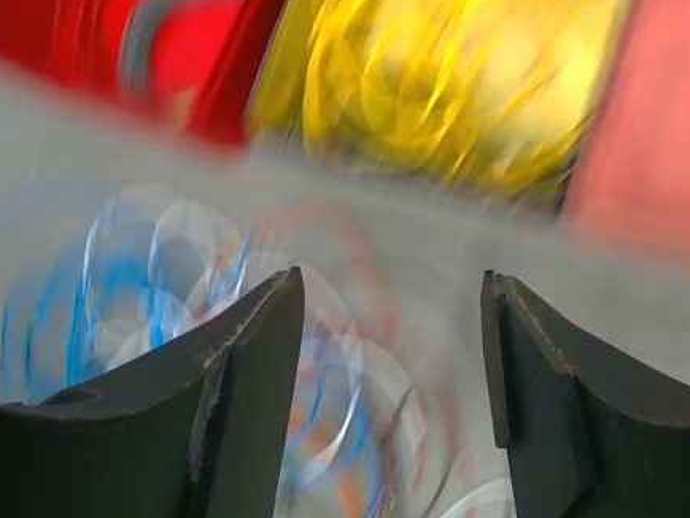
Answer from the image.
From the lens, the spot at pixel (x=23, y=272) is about 441 millimeters away.
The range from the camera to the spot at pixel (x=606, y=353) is 92 millimeters.
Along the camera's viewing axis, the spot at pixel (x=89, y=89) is 447 millimeters out.
